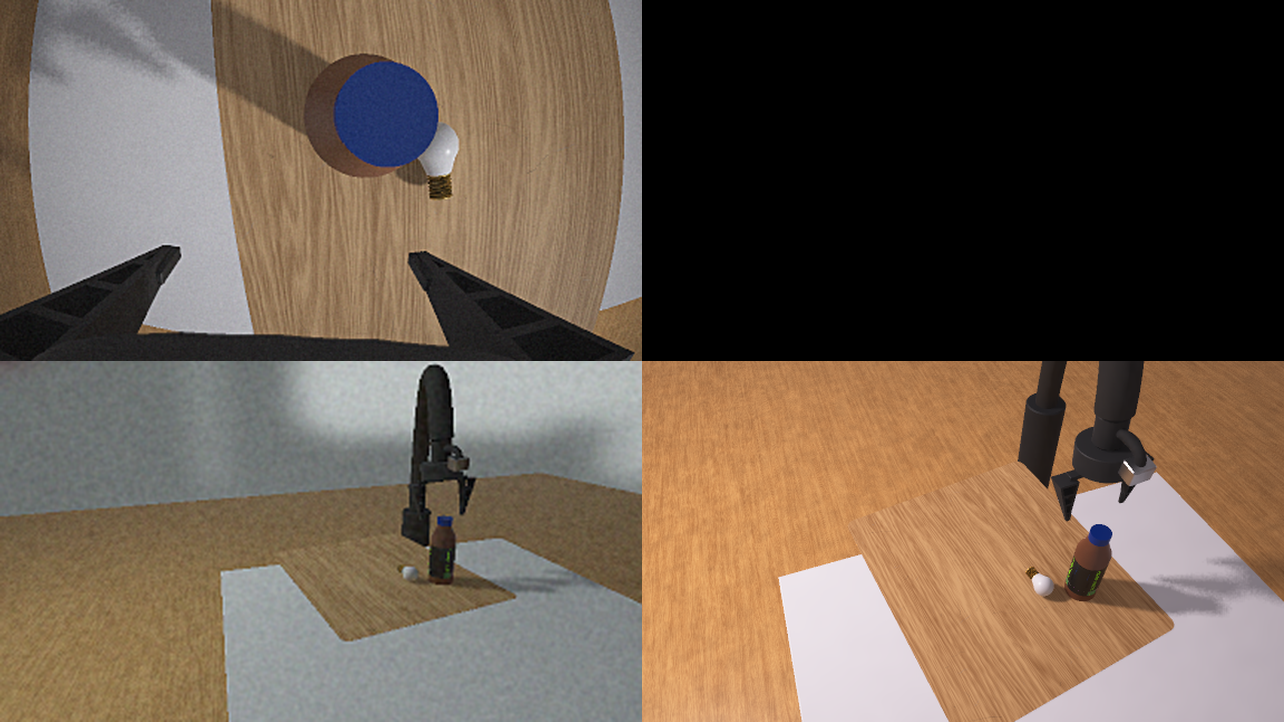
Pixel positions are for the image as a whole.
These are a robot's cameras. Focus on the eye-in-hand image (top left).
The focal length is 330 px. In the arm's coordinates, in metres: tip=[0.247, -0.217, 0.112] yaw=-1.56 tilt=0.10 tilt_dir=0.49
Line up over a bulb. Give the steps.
Bulb: at (440, 161)
Where the gripper would land: (305, 189)
Offset right in the picture ≈ 0.085 m
Offset up in the picture ≈ 0.026 m
Picture right, in the arm's axes = (cos(yaw), sin(yaw)) = (cos(-1.56), sin(-1.56)) = (0.011, -1.000)
Picture up, in the arm's axes = (-sin(yaw), cos(yaw)) = (1.000, 0.011)
Move = offset right × picture right + offset up × picture up = 0.085 × (0.011, -1.000) + 0.026 × (1.000, 0.011) = (0.027, -0.085) m
Target = tip + move = (0.247, -0.217) + (0.027, -0.085) = (0.274, -0.302) m
Distance to move = √(0.027² + (-0.085)²) = 0.089 m
Lined up before the move (within 0.02 m)? 0.089 ≥ 0.02, so no
